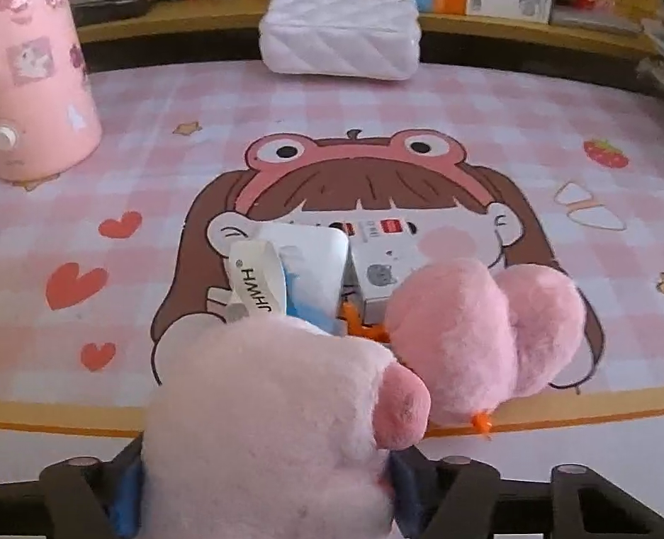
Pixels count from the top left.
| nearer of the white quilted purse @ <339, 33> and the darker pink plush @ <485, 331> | The darker pink plush. |
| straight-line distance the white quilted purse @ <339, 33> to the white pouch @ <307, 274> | 238mm. |
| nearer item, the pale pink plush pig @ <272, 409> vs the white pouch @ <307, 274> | The pale pink plush pig. |
